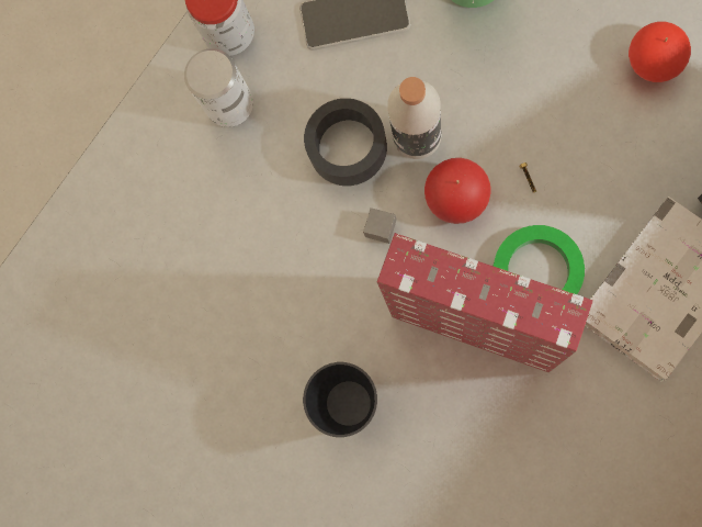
I'd like the distance from the camera to the can at (218, 87). Round it. Answer: around 128 centimetres
Report the depth value at the surface at (67, 239). Round it. Answer: around 139 centimetres
depth from camera for the block at (380, 225)
Round it. Answer: around 132 centimetres
Let me know the depth of the book at (667, 289). Round it. Answer: around 128 centimetres
How far is the block at (380, 225) located from the can at (218, 87)? Round it. Answer: around 27 centimetres
What's the camera depth reading for the phone at (351, 21)? Round it. Answer: around 140 centimetres
Length of the straight line joining the surface at (646, 266) and the surface at (67, 239)? Round it. Answer: around 75 centimetres
how far away is the surface at (670, 506) from the camera in this shot
Round it. Answer: around 126 centimetres
